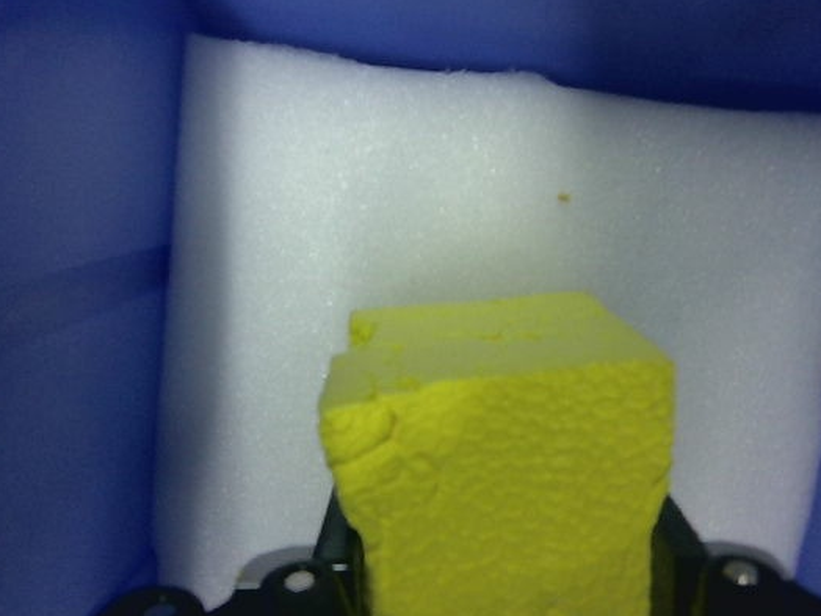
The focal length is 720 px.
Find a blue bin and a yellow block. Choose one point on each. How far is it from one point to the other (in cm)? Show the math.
Blue bin: at (68, 486), depth: about 16.0 cm
Yellow block: at (497, 433), depth: about 12.1 cm
Gap across the image: about 9.4 cm
Depth gap = 16.0 - 12.1 = 3.9 cm
Distance = sqrt(gap across the image^2 + depth gap^2) = sqrt(9.4^2 + 3.9^2) = 10.2 cm
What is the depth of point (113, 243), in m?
0.168
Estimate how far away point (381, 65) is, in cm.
19.5
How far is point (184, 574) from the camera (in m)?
0.206
